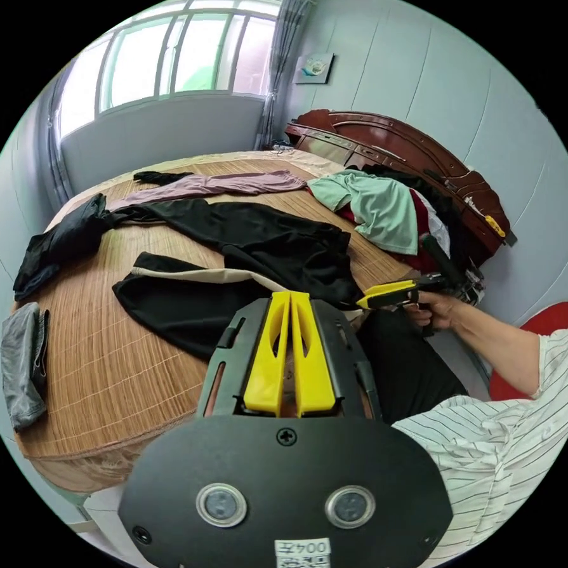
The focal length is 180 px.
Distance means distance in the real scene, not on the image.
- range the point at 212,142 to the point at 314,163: 1.418 m
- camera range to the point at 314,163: 1.489 m
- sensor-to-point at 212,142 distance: 1.797 m
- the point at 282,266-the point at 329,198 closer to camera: the point at 282,266
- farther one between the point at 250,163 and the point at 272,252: the point at 250,163
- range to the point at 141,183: 0.838 m
